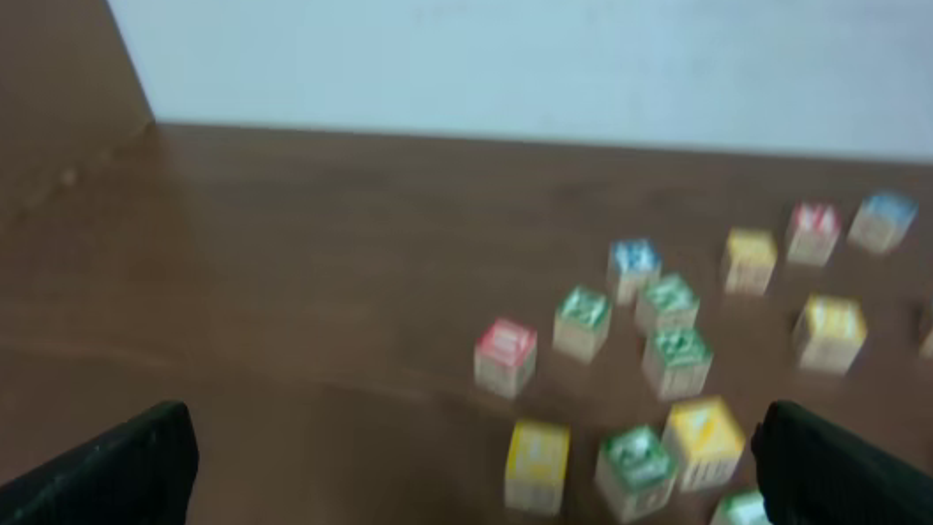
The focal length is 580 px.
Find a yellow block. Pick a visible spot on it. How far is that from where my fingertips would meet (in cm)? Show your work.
Where the fingertips would meet: pixel (465, 436), depth ~ 9.5 cm
Yellow block: pixel (534, 462), depth ~ 29.8 cm
Forward = object depth - fingertip depth = 29.8 - 9.5 = 20.3 cm
Right of the fingertips ~ 3.4 cm
Down from the fingertips ~ 8.5 cm
Straight-line distance = sqrt(forward**2 + right**2 + down**2) = sqrt(20.3**2 + 3.4**2 + 8.5**2) = 22.3 cm
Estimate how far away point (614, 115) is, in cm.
59.5
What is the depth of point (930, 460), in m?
0.320
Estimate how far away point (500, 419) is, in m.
0.352
